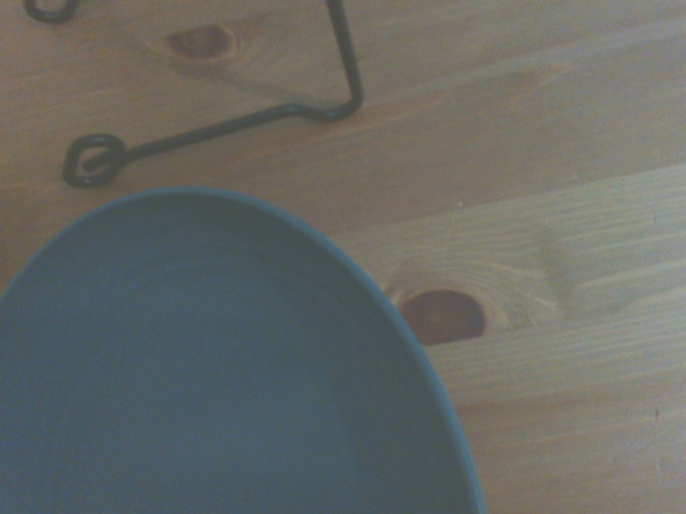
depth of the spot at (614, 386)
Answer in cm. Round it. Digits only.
23
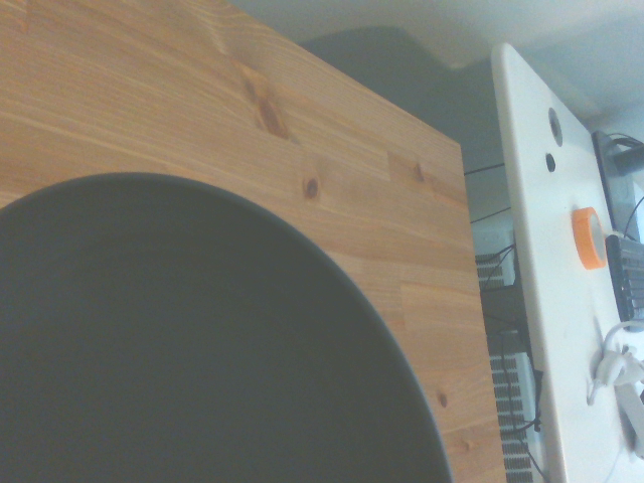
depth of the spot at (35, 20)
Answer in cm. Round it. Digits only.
30
